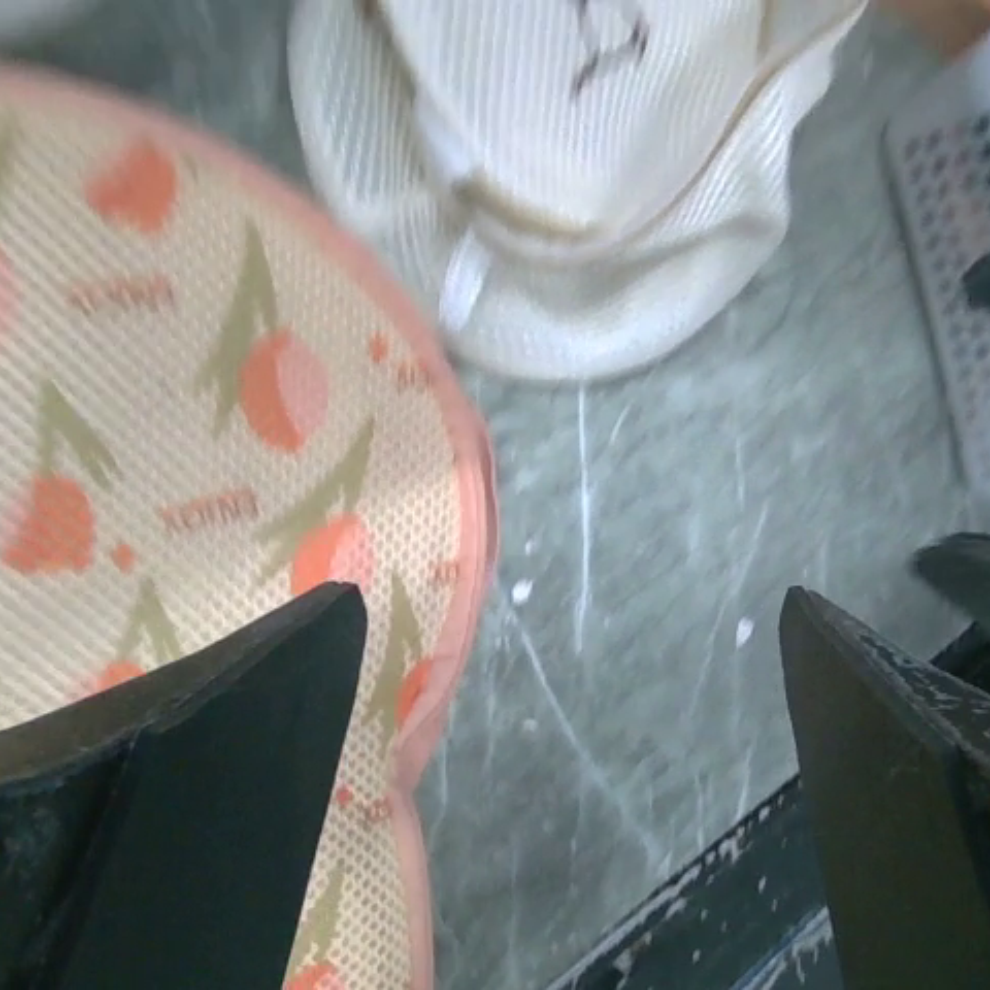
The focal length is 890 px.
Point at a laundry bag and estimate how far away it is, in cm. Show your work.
Location: (551, 135)
Edge pixels: (318, 190), (786, 190)
Span in the image = 786 - 318 = 468 px
Real span ≈ 15.0 cm
Distance from the camera = focal length × real span / span in the image = 890 × 15.0 / 468 = 28.5 cm
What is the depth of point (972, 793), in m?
0.074
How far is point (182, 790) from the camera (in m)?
0.087
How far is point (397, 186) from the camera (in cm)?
25.2
